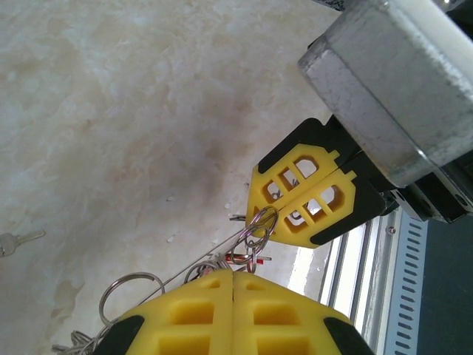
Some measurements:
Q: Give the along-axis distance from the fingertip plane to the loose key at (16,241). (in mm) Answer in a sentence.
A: Ignoring sideways offset, the loose key at (16,241) is ahead of the fingertips along the gripper's axis by 194 mm.
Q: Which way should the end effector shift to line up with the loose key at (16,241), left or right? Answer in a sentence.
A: Relative to the end effector, the loose key at (16,241) falls on the left.
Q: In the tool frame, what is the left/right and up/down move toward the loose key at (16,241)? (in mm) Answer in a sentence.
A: The alignment correction needed for the loose key at (16,241) in gripper coordinates is 249 mm to the left and 136 mm down.
